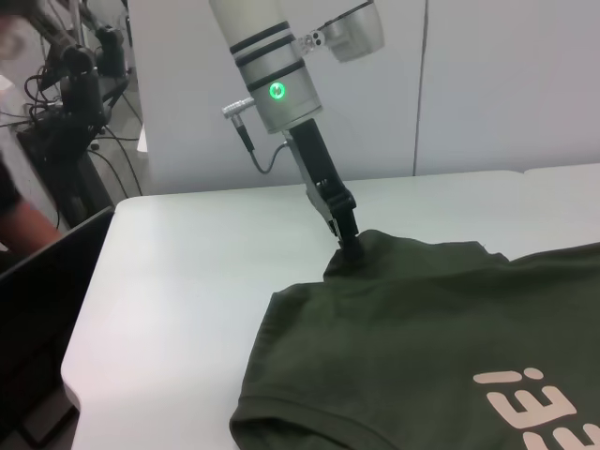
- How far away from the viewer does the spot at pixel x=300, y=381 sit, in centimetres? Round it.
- ~43 centimetres
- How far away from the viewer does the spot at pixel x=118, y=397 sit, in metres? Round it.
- ~0.43 metres
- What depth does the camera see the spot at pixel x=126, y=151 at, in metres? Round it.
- ~2.01 metres
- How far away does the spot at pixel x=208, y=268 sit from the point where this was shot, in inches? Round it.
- ~24 inches
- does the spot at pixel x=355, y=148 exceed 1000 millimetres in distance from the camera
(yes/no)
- no
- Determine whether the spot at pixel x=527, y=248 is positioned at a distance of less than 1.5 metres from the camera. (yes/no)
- yes
